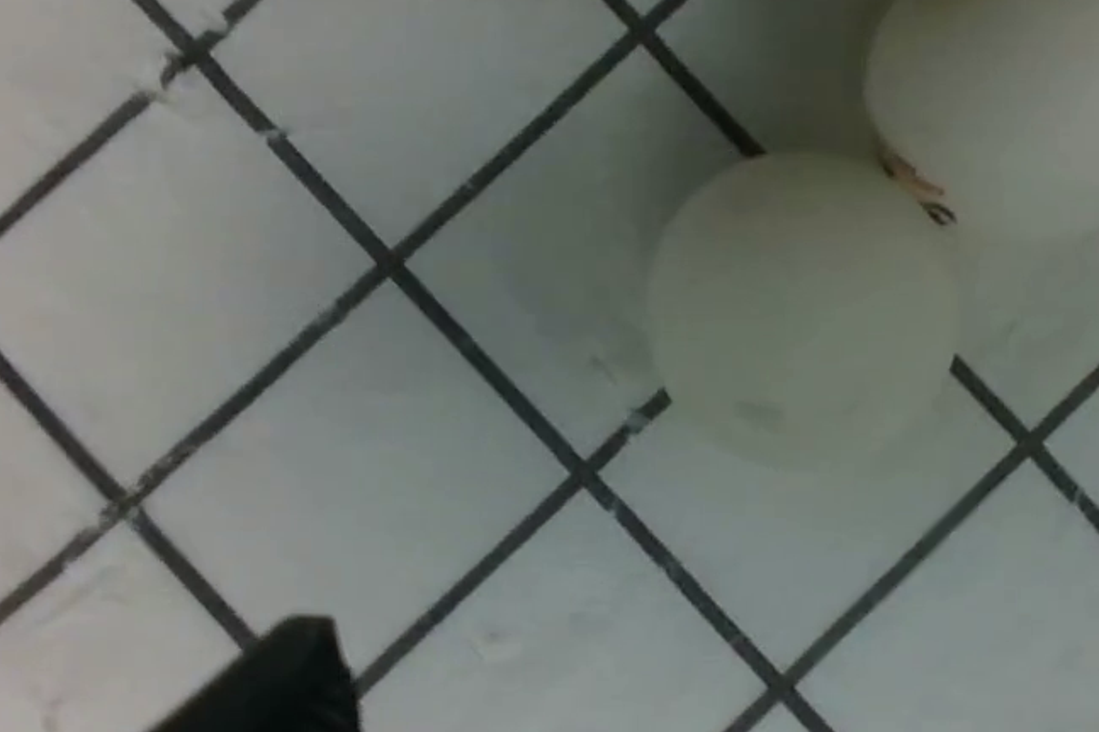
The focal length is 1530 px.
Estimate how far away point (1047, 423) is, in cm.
21.4
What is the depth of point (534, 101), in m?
0.215
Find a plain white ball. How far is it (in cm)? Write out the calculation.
Location: (799, 287)
Edge pixels: (801, 155), (801, 467)
Apparent size = 467 - 155 = 312 px
Actual size ~ 3.8 cm
Depth = focal length * actual size / apparent size = 1530 * 3.8 / 312 = 18.6 cm
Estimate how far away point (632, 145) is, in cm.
21.5
